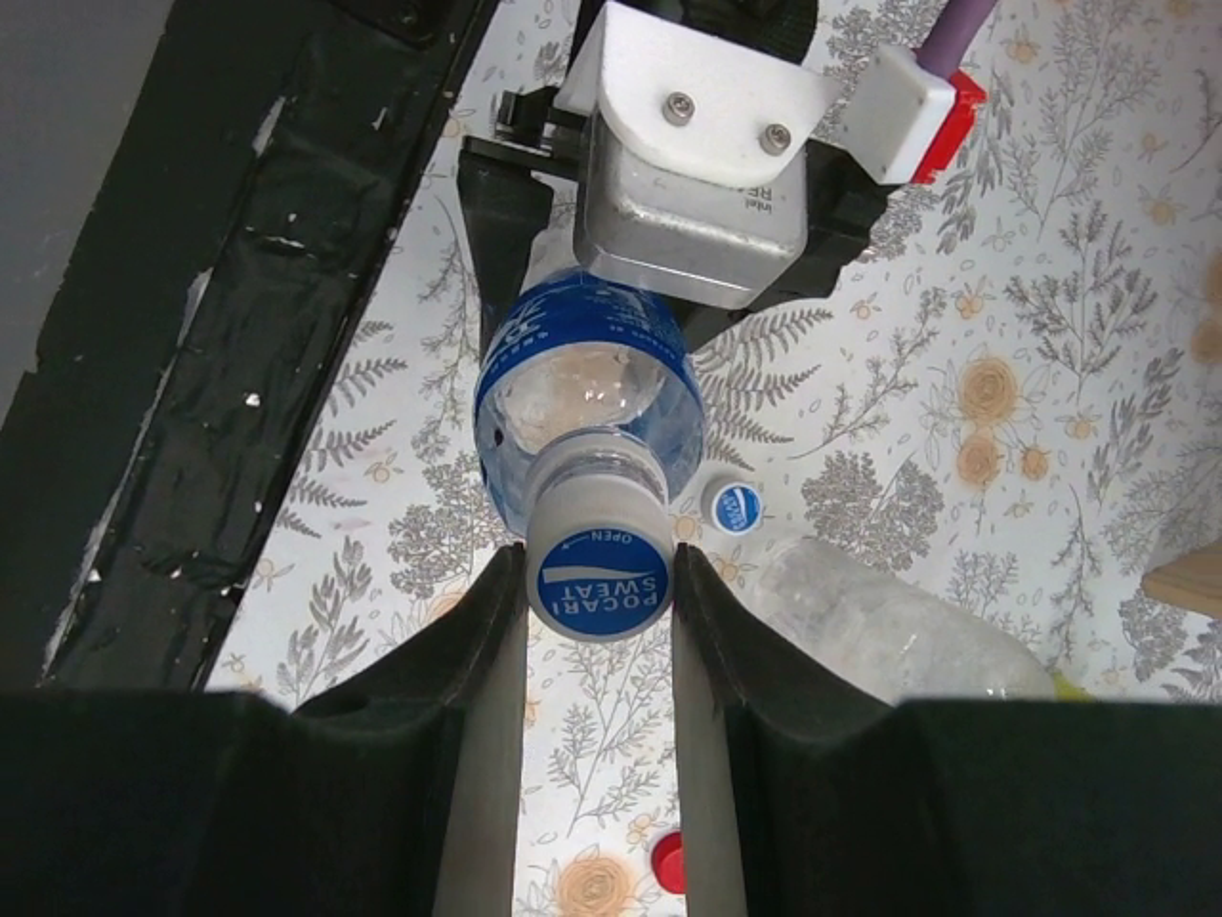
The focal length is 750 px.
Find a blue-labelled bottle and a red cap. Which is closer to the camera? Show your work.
Blue-labelled bottle: at (587, 396), depth ≈ 17.9 cm
Red cap: at (663, 877), depth ≈ 42.0 cm
Comparison: 17.9 < 42.0
Answer: blue-labelled bottle
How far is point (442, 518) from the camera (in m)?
0.39
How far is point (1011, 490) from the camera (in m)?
0.45
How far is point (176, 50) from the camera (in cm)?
33.9
